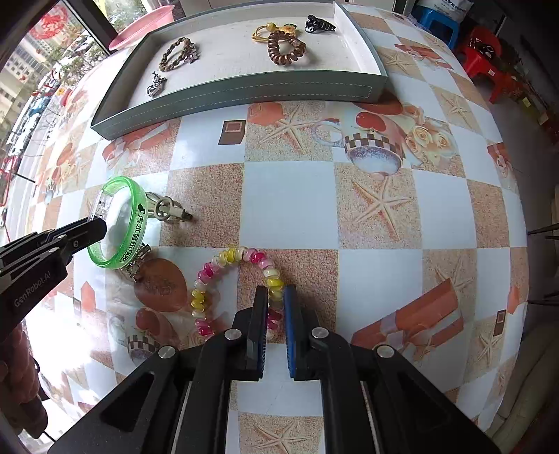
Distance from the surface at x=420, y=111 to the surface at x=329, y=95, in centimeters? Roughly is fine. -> Just about 10cm.
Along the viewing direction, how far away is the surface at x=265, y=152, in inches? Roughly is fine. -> 6in.
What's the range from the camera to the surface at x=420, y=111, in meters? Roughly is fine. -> Around 0.14m.
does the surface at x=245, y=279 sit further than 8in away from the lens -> no
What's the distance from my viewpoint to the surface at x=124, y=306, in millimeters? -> 146mm or so.
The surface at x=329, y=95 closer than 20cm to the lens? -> yes
